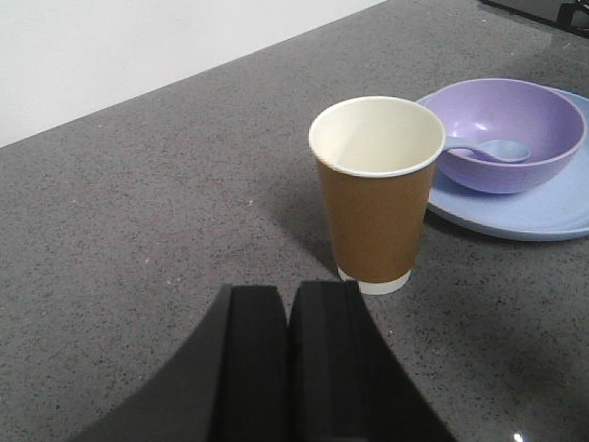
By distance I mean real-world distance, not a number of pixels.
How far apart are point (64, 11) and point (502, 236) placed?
0.503 metres

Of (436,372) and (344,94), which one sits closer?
(436,372)

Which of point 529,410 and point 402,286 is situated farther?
point 402,286

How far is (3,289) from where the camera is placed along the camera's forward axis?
44.9 centimetres

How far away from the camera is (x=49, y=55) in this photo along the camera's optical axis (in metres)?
0.591

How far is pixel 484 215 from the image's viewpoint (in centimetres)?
43.8

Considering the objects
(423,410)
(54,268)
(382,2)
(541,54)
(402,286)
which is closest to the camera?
(423,410)

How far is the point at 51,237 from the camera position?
0.491 meters

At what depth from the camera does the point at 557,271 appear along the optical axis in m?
0.408

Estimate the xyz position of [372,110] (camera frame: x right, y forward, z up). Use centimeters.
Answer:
(5.6, 38.1, 7.9)

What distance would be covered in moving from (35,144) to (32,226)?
14.8 centimetres

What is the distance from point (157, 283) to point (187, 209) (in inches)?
3.50

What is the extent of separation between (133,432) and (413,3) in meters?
0.824

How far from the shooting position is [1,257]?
18.80 inches

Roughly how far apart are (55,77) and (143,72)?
0.104m

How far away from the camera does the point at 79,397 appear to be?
371 mm

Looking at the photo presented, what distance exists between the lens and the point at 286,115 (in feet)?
1.966

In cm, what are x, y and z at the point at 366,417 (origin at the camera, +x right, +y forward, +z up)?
(1.0, 7.6, -2.7)

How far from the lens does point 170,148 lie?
574 mm

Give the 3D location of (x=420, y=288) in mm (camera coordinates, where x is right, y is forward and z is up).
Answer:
(95, 407, -50)

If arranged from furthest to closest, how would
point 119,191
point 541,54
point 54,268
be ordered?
point 541,54, point 119,191, point 54,268

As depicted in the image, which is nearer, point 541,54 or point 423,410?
point 423,410

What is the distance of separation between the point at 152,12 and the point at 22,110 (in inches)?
7.51
